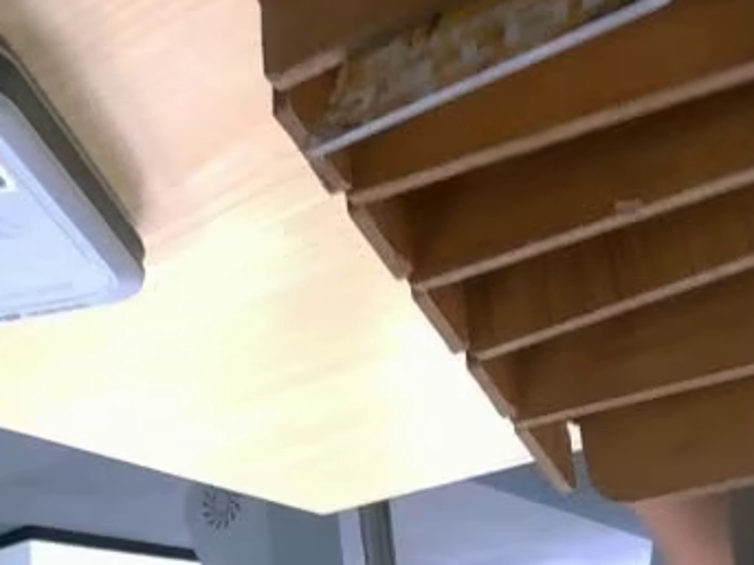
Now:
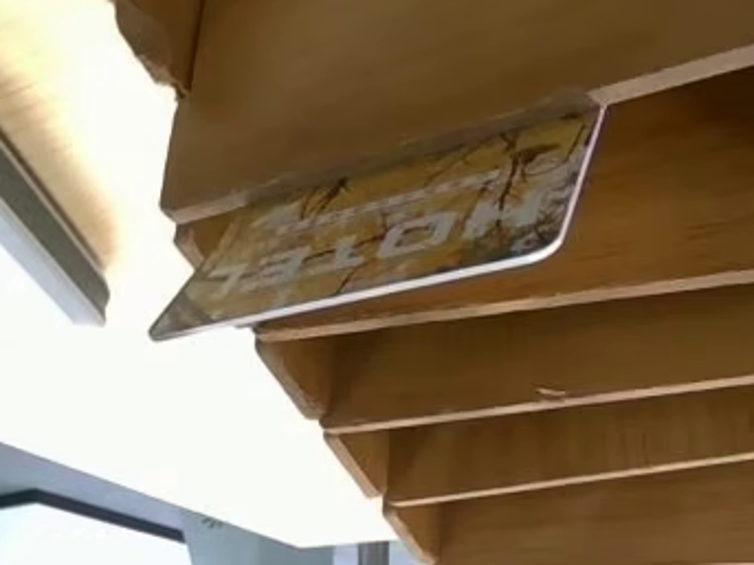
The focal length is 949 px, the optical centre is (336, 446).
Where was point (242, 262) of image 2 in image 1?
[370, 86]
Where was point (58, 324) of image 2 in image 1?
[99, 283]
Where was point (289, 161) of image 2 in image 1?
[384, 8]
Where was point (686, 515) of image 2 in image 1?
[748, 321]
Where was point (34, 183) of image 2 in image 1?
[72, 139]
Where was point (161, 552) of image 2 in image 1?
out of view
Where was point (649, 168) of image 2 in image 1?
out of view
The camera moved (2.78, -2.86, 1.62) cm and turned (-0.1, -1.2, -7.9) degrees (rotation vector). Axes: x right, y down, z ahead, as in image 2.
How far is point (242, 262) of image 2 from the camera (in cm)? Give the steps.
Same point in image 1: (370, 86)
Lens distortion: small
Corrected for the turn = (370, 86) rotated by (0.1, 1.2, 7.9) degrees = (439, 93)
Parallax in x = 439 - 242 = 197 px
Pixels from centre = 439 - 336 = 103 px
Depth = (focal length × move right - pixels from centre × move ahead) / parallax = (949 × 2.78 - 103 × 1.62) / 197 = (2638.22 - 166.86) / 197 = 2471.36 / 197 = 12.5 cm
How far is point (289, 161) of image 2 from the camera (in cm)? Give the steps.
Same point in image 1: (384, 8)
Lens distortion: small
Corrected for the turn = (384, 8) rotated by (0.1, 1.2, 7.9) degrees = (464, 17)
Parallax in x = 464 - 289 = 175 px
Pixels from centre = 464 - 336 = 128 px
Depth = (focal length × move right - pixels from centre × move ahead) / parallax = (949 × 2.78 - 128 × 1.62) / 175 = (2638.22 - 207.36) / 175 = 2430.86 / 175 = 13.9 cm
